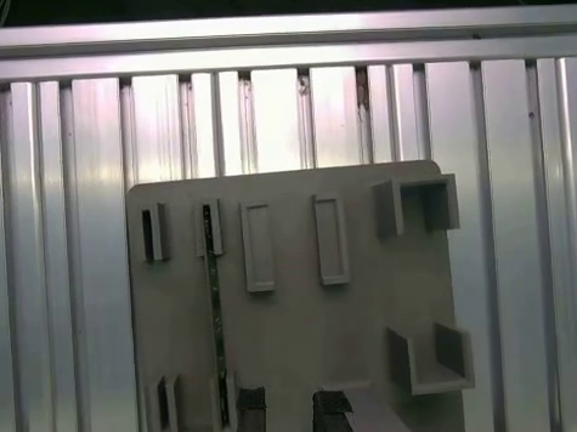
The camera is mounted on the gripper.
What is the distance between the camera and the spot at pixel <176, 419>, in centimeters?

Somewhere near 28.2 cm.

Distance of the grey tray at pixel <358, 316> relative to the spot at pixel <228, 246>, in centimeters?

Estimated: 9.5 cm.

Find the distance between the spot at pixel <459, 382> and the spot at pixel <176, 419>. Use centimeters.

Approximately 16.8 cm.

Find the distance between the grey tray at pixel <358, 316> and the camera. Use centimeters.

Depth: 31.4 cm.

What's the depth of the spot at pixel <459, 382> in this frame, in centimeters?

It's roughly 28.2 cm from the lens.

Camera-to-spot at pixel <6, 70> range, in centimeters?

Somewhere near 30.7 cm.

